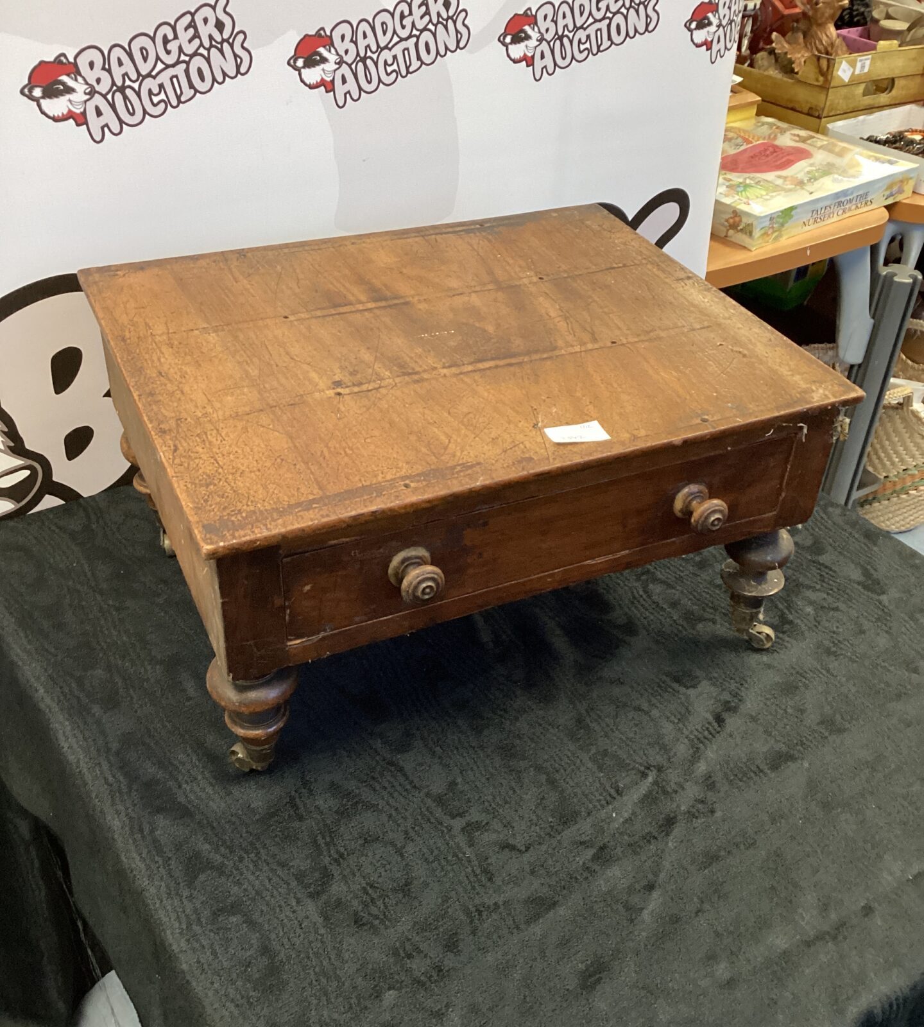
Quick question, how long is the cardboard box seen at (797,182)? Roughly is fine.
0.3 metres

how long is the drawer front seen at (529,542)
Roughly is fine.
0.5 metres

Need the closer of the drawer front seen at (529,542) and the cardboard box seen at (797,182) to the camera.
the drawer front

